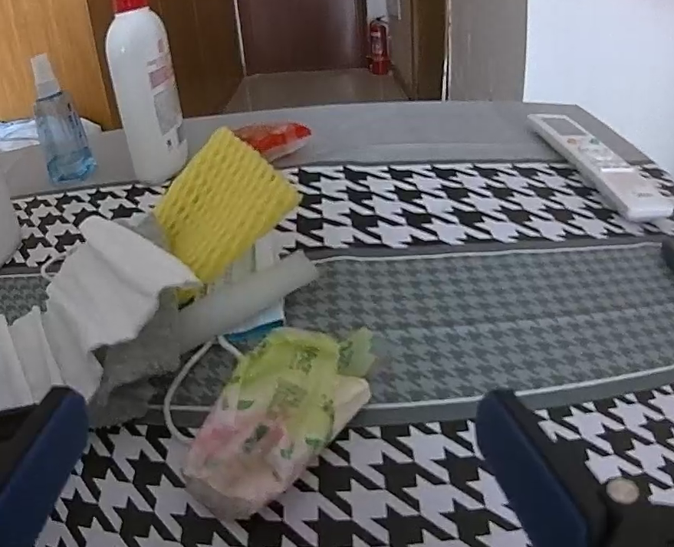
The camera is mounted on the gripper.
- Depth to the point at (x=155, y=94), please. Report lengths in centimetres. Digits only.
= 33.3
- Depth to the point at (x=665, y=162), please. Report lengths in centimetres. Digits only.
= 133.9
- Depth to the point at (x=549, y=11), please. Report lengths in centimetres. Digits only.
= 106.6
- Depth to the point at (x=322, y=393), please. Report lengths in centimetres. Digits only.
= 16.7
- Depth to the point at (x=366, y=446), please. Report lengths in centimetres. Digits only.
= 17.8
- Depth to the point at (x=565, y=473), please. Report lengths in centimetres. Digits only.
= 7.6
